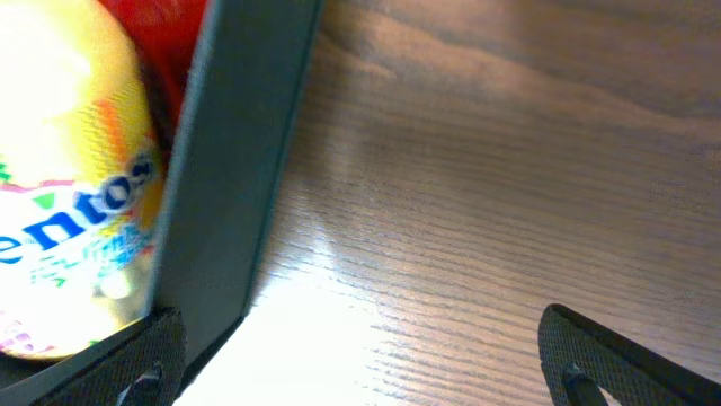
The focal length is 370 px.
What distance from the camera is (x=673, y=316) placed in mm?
159

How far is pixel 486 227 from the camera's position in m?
0.16

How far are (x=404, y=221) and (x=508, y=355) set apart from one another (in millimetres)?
76

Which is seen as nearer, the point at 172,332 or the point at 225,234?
the point at 172,332

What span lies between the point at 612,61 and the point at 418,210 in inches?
4.06

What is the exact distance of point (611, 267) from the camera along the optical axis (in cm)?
15.9

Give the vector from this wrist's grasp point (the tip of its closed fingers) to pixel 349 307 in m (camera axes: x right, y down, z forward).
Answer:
(-0.003, 0.013, 0.070)

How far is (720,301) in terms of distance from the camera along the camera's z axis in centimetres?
15.8

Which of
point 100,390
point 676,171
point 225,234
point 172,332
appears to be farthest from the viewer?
point 676,171

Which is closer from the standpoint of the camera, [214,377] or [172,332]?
[172,332]

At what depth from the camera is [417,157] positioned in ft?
0.52

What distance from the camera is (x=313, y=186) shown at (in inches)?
6.36

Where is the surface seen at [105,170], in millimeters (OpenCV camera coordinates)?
(-58, -7, 83)

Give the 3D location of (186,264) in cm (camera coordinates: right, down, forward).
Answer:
(-4.6, 1.7, 9.7)

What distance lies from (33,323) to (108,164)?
0.149 ft

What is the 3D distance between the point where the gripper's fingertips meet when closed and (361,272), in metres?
0.07

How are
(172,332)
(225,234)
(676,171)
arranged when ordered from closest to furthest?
(172,332) → (225,234) → (676,171)

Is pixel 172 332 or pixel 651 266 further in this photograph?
pixel 651 266

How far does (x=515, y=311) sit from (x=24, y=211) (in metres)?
0.17

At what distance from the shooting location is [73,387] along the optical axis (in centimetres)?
6.3

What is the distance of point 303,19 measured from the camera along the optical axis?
0.484 feet

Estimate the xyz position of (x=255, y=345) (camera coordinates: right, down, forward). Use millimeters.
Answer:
(-47, 66, 167)

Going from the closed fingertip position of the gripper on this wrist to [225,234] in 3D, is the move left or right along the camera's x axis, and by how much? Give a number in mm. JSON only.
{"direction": "left", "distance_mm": 43}

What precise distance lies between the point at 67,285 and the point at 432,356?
0.454ft

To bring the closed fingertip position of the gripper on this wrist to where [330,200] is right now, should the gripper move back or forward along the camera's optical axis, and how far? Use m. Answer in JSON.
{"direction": "forward", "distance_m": 0.067}

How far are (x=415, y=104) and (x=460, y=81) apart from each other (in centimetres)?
2.1

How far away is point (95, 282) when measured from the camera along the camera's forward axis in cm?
9.1
